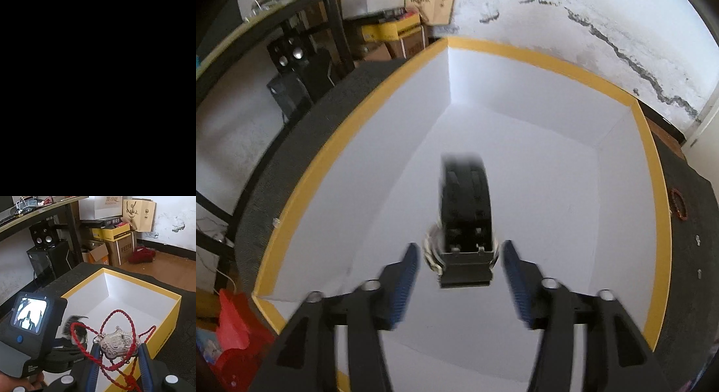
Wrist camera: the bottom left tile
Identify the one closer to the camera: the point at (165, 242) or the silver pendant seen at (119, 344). Pretty sure it's the silver pendant seen at (119, 344).
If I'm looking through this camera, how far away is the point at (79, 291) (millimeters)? It's about 434 millimeters away.
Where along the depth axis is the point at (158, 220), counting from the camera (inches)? It's about 58.0 inches away.
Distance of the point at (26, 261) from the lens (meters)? Roughly 1.386 meters.
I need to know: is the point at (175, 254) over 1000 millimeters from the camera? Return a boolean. True
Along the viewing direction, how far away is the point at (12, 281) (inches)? Roughly 53.2 inches.
